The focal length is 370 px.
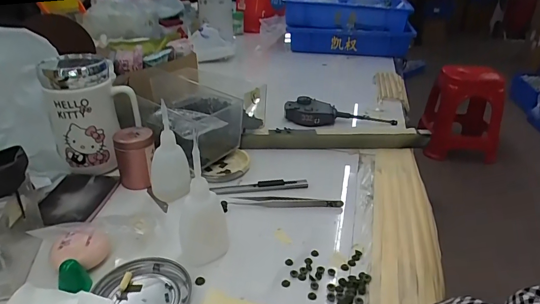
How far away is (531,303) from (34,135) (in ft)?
1.790

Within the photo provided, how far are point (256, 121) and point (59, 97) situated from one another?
288 mm

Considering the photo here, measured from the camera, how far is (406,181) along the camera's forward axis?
1.516ft

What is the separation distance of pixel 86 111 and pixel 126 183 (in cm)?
9.7

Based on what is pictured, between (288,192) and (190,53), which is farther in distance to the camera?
(190,53)

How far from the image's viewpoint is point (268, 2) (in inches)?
51.39

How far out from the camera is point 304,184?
1.474ft

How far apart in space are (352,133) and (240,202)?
210 millimetres

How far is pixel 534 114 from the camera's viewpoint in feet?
7.773

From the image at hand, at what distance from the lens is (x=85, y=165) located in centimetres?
45.0

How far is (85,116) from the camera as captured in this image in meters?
0.427

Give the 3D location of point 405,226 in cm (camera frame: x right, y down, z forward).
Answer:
(14.4, 7.9, 38.8)

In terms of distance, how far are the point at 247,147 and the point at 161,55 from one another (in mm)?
253

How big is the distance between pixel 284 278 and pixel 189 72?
0.449 metres

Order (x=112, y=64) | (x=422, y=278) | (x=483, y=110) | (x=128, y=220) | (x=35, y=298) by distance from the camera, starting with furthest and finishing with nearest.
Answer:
(x=483, y=110) → (x=112, y=64) → (x=128, y=220) → (x=422, y=278) → (x=35, y=298)

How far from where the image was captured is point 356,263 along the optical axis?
0.342 metres

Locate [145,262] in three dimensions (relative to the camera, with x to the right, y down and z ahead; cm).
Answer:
(-11.2, 9.9, 32.8)

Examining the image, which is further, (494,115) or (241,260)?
(494,115)

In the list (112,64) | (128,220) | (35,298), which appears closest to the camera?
(35,298)

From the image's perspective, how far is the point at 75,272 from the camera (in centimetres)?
30.2

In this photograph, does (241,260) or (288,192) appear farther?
(288,192)

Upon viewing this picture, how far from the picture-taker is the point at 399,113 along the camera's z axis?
2.212ft

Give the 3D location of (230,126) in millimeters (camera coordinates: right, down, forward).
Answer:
(-55, -35, 508)
